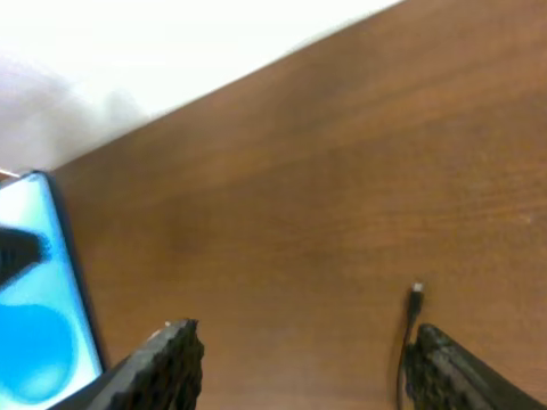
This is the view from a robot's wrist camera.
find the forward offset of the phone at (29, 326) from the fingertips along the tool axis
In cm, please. 9.2 centimeters
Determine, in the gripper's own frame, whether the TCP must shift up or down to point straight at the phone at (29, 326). Down
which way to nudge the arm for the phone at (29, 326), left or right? Left
